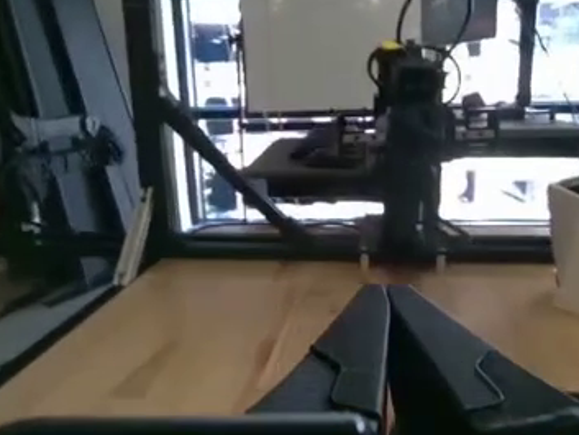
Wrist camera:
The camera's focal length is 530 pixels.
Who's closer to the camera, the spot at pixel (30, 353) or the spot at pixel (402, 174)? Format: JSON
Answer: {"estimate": "spot at pixel (30, 353)"}
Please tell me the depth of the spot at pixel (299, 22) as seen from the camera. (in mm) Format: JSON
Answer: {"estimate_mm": 3317}
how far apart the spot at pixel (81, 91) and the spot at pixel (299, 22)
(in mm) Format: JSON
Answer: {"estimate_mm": 1342}
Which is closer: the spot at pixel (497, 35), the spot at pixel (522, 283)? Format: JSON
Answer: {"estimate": "spot at pixel (522, 283)"}
